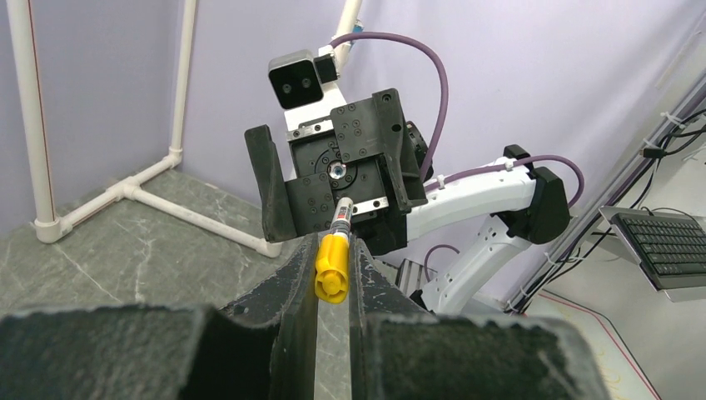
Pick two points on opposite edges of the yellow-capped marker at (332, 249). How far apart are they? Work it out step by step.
Actual size ≈ 1.0 cm
Opposite edges: (319, 249), (347, 250)
Size in the image = √((347 - 319)² + (250 - 249)²) = 28 px
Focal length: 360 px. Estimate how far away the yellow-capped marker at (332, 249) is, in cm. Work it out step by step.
Depth = focal length · actual size / size in the image = 360 · 1.0 / 28 = 12.9 cm
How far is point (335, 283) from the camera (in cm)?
11.6
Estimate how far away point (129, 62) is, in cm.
73.1
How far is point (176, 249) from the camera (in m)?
0.732
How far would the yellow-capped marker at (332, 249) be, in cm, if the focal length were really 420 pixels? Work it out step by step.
Depth = focal length · actual size / size in the image = 420 · 1.0 / 28 = 15.0 cm
